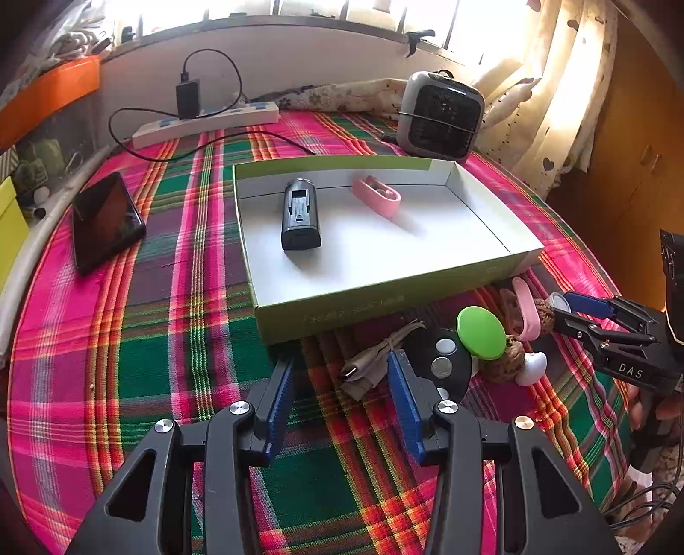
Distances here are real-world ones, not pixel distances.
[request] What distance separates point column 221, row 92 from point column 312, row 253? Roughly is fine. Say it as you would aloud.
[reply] forty-seven centimetres
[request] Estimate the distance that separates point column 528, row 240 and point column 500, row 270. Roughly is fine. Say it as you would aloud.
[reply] six centimetres
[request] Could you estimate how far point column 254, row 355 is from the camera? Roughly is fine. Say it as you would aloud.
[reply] thirteen centimetres
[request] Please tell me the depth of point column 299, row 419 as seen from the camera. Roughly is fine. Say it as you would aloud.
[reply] eleven centimetres
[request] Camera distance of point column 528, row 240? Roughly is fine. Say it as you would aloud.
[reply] twenty centimetres
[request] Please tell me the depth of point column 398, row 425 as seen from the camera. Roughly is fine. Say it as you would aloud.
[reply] twelve centimetres
